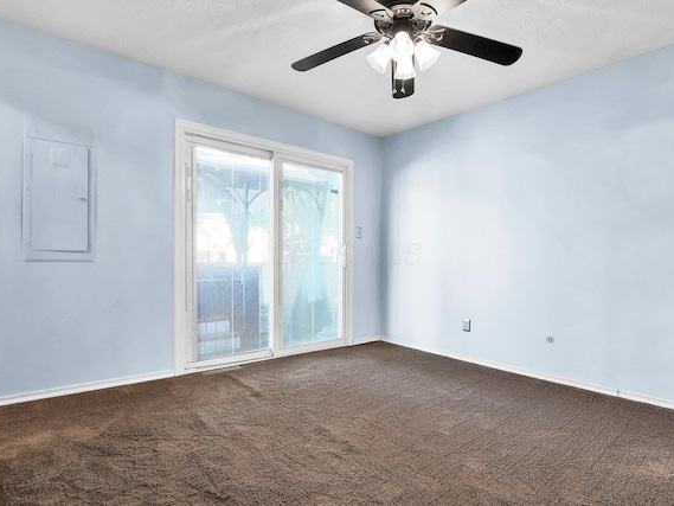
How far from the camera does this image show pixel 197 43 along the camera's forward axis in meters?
2.73

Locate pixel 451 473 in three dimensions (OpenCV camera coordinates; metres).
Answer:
(0.54, 1.03, 1.79)

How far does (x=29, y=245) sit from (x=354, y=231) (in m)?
2.96

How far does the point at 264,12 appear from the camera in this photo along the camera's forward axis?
2353mm

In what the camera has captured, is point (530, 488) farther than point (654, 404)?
No

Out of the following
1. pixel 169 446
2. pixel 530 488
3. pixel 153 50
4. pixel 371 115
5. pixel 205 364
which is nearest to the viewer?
pixel 530 488

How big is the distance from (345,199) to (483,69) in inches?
77.8

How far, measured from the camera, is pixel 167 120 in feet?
10.4

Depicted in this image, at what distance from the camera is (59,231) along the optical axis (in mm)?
2701

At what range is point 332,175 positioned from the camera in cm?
439

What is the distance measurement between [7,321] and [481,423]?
3081mm

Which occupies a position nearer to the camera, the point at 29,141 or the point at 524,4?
the point at 524,4

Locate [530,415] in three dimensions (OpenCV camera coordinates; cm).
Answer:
(125, 105, 246)

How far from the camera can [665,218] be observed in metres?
2.60

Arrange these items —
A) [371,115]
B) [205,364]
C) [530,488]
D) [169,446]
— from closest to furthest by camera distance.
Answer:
[530,488], [169,446], [205,364], [371,115]

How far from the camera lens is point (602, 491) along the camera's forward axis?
1646mm

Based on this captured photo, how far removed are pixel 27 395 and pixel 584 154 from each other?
4.38m

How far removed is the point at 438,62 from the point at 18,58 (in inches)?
114

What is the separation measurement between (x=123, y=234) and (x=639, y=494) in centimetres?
342

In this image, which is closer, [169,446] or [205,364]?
[169,446]

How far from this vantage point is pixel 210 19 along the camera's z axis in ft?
8.03

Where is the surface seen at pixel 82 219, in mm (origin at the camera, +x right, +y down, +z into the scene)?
(-1816, -236, 2788)

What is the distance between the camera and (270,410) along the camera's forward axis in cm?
252
